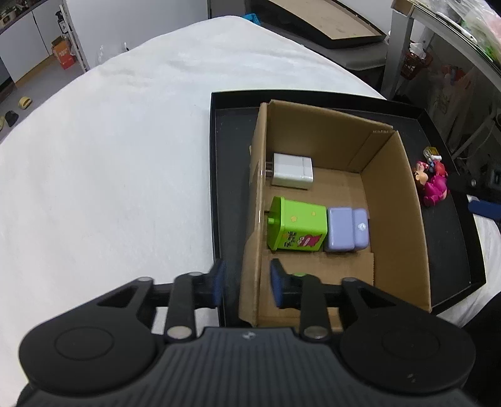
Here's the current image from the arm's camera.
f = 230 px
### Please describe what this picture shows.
A black gripper is positioned before an open cardboard box that holds white, green and lilac objects and rests in a black tray on a white-covered table.

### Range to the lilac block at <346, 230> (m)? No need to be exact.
0.21

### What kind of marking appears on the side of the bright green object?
A colorful printed design

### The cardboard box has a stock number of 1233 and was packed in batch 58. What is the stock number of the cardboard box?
The stock number of the cardboard box is 1233.

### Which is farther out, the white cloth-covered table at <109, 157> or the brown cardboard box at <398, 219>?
white cloth-covered table

